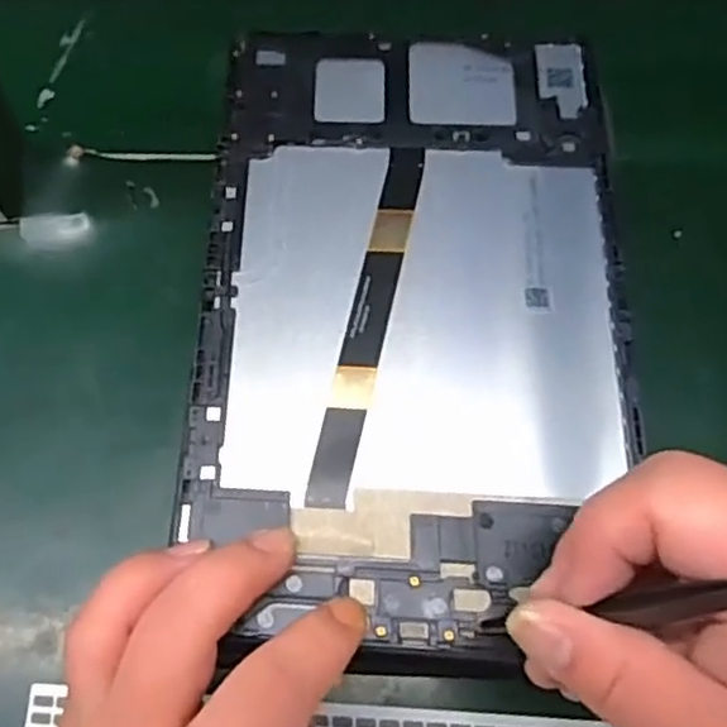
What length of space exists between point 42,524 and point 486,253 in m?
0.20

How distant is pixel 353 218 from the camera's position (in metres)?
0.30

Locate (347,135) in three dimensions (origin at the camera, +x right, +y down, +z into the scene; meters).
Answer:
(-0.007, -0.090, 0.316)

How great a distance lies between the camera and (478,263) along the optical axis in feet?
0.97

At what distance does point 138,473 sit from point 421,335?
12.6 centimetres

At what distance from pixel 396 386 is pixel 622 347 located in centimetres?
7.9

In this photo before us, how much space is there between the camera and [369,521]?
260 mm

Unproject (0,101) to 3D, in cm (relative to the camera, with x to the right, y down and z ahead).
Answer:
(-15.8, -11.4, 33.1)

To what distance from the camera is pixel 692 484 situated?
0.19m

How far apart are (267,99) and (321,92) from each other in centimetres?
2.2

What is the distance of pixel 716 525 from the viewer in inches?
7.29

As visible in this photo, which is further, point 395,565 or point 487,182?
point 487,182

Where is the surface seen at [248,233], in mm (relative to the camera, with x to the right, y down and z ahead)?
(-44, -49, 298)

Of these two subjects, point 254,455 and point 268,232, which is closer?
point 254,455

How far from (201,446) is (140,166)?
0.17 metres

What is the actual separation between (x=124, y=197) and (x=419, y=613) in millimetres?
228

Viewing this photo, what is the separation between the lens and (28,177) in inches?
13.95

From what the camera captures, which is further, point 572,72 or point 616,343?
point 572,72

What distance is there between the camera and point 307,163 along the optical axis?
0.31 meters

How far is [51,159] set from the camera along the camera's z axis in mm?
359

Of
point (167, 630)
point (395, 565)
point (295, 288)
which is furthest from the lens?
point (295, 288)

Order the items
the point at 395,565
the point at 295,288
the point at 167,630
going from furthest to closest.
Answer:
the point at 295,288 > the point at 395,565 > the point at 167,630

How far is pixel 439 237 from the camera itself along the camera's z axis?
0.984 ft
